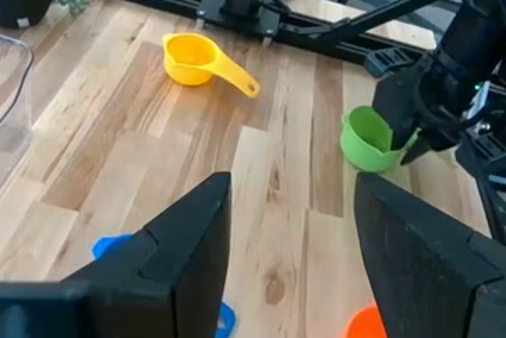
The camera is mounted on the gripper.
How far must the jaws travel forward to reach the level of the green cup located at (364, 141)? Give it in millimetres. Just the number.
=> 390
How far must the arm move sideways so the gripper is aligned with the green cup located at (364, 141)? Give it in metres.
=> right 0.11
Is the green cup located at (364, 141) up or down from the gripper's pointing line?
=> down
